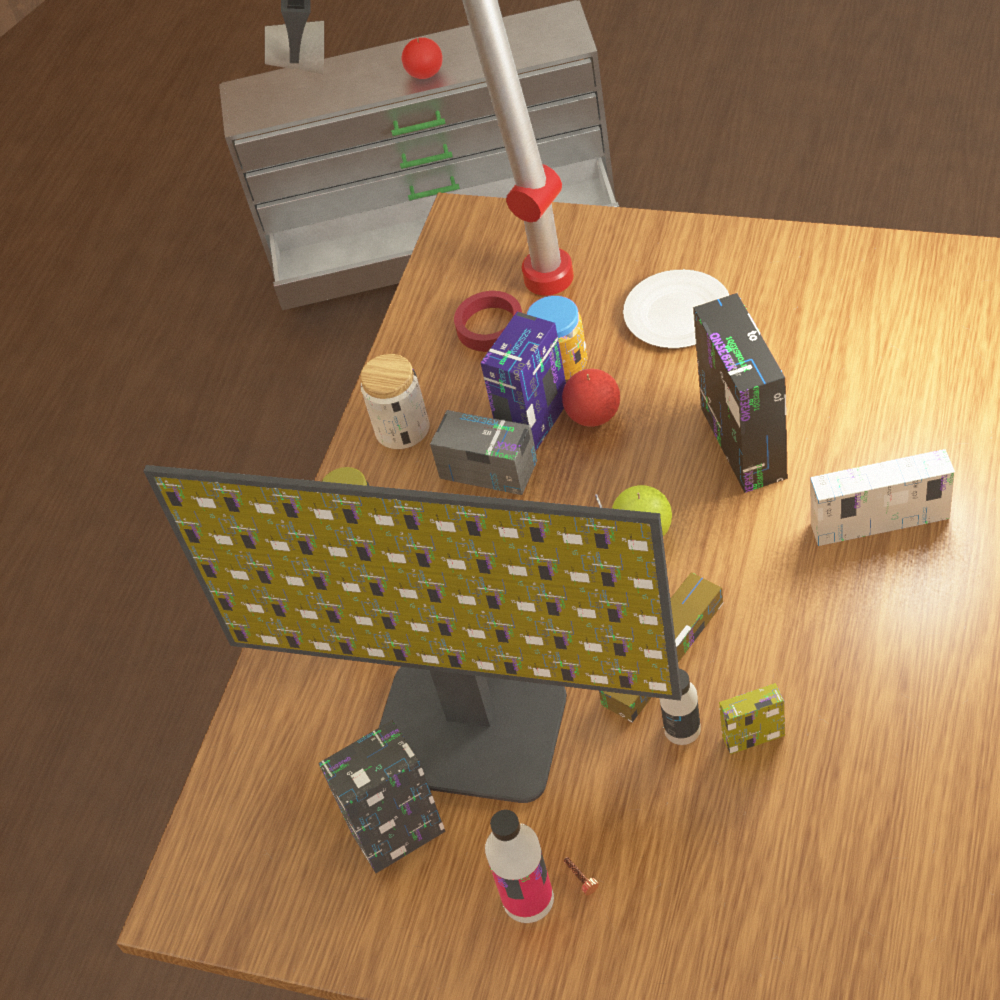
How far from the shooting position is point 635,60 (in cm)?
376.1

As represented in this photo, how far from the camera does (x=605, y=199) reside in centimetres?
335.8

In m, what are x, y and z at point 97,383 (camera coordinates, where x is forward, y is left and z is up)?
(3.384, 0.808, 0.234)

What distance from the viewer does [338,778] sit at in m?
1.838

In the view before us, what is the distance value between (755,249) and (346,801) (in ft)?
3.607

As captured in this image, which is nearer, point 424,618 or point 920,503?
point 424,618

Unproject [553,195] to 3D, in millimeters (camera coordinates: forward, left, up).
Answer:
(2361, -75, 426)

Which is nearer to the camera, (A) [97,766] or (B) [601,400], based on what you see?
(B) [601,400]

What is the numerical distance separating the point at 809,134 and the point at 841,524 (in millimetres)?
1640

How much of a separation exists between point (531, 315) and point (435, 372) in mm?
183

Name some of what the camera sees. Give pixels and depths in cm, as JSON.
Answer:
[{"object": "box", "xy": [526, 375], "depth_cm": 219.8}]

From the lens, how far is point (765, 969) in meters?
1.810

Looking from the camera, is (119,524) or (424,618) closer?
(424,618)

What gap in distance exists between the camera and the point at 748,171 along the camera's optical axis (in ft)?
11.430

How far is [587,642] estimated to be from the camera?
1811 mm

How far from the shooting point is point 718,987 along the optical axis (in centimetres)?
180.5

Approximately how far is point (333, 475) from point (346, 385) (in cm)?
111.6

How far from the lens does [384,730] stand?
1866 mm
